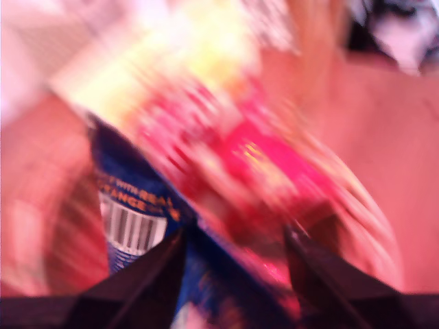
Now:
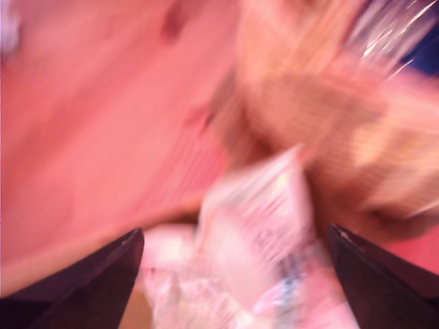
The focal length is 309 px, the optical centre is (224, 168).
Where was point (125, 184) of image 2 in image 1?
out of view
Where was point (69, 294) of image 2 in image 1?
on the gripper
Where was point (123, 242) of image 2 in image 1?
on the gripper
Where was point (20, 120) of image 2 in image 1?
out of view
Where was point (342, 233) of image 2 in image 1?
on the gripper
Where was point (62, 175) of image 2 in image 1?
out of view
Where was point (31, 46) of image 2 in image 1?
out of view
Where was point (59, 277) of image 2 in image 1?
on the gripper
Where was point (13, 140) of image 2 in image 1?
out of view
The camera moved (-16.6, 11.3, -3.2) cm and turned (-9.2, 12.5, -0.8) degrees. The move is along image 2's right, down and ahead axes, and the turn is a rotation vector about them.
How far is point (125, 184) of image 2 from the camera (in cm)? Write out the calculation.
In image 1: out of view, so can't triangulate
Depth by eye ≈ 25.0 cm
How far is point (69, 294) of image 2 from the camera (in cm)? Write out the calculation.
In image 1: it moves with the camera, so can't triangulate
Depth by eye ≈ 8.3 cm
